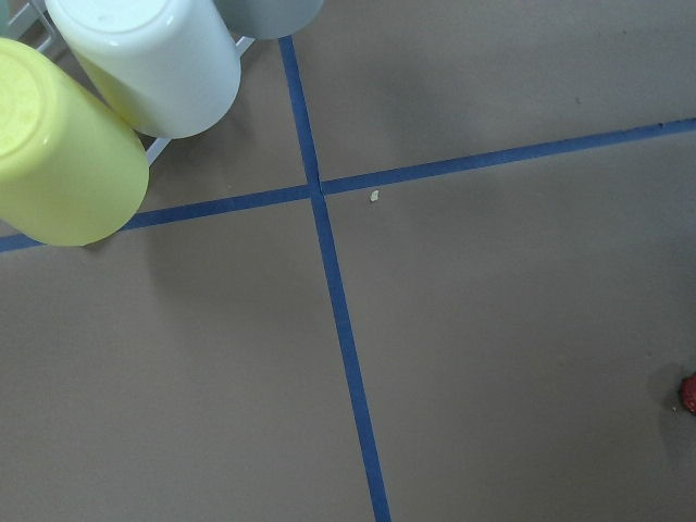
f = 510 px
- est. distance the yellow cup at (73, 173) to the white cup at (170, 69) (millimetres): 59
